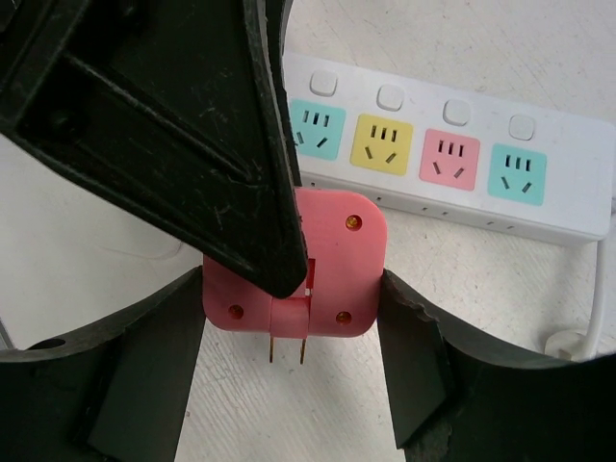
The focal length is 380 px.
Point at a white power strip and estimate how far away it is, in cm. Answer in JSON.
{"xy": [413, 155], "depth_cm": 22.5}
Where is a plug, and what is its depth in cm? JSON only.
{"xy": [343, 259], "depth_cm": 13.3}
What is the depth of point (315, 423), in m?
0.23
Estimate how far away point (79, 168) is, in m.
0.09
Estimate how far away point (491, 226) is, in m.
0.24
